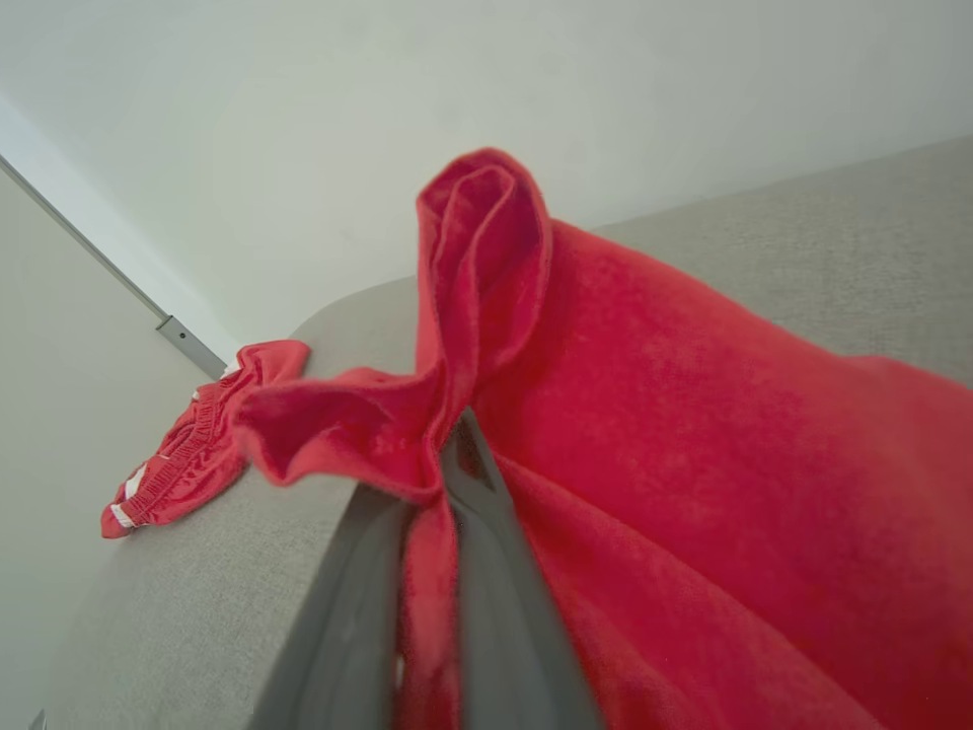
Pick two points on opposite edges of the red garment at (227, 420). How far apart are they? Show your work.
Actual size ~ 20.6 cm
Opposite edges: (145, 523), (291, 341)
Apparent size = sqrt((291 - 145)**2 + (523 - 341)**2) = 233 px
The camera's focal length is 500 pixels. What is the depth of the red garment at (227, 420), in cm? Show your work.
Depth = focal length * actual size / apparent size = 500 * 20.6 / 233 = 44.2 cm
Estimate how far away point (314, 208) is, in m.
0.706
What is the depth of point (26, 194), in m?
0.875
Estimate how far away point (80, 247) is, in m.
0.933
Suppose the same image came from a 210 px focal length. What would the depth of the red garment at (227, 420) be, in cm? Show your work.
Depth = focal length * actual size / apparent size = 210 * 20.6 / 233 = 18.6 cm
